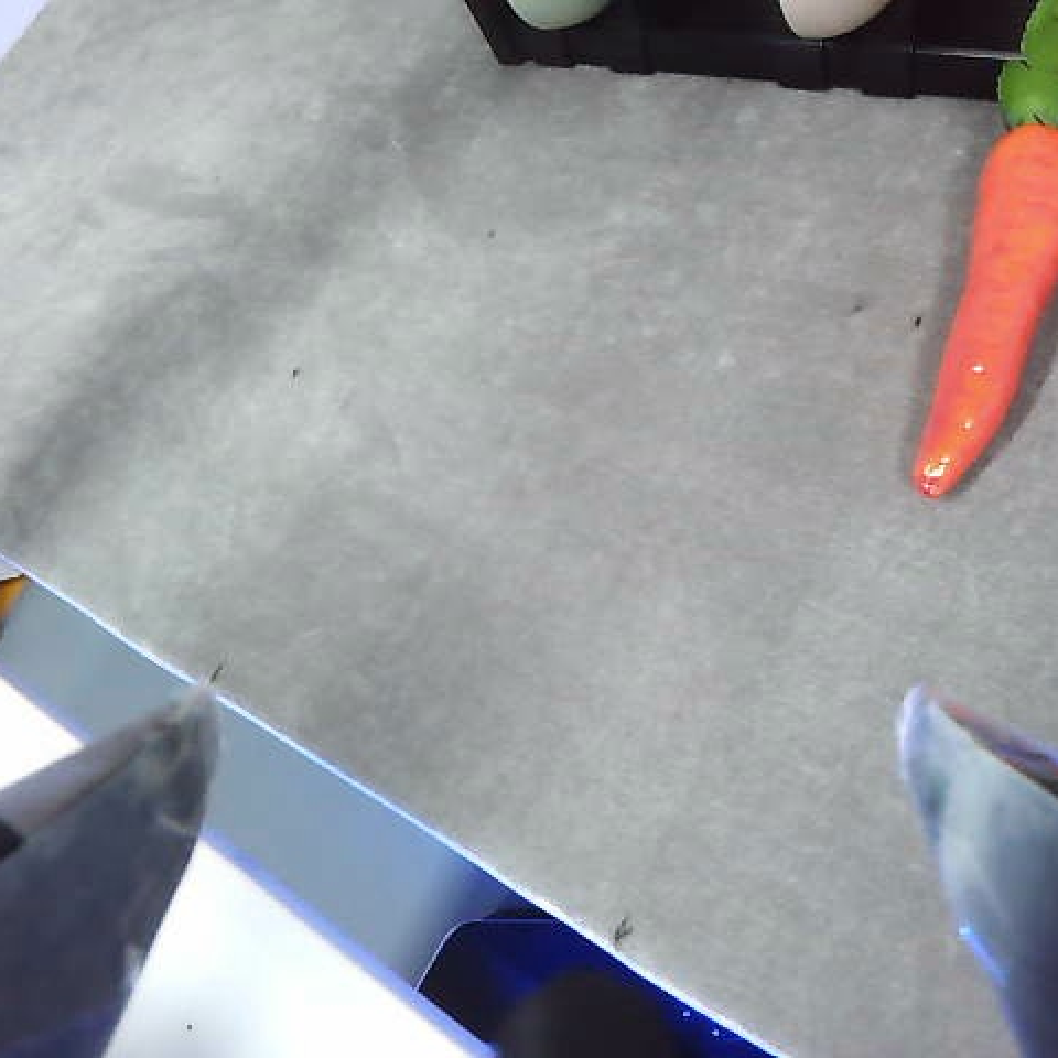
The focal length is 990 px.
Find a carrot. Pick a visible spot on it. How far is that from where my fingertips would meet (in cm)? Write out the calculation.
Where the fingertips would meet: pixel (567, 717), depth ~ 13.4 cm
Carrot: pixel (1039, 188), depth ~ 34.7 cm
Forward = object depth - fingertip depth = 34.7 - 13.4 = 21.3 cm
Right of the fingertips ~ 16.3 cm
Down from the fingertips ~ -14.3 cm
Total distance = sqrt(forward**2 + right**2 + down**2) = sqrt(21.3**2 + 16.3**2 + (-14.3)**2) = 30.4 cm
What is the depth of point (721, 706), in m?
0.35
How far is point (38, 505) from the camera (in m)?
0.54
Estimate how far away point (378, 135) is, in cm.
56.5
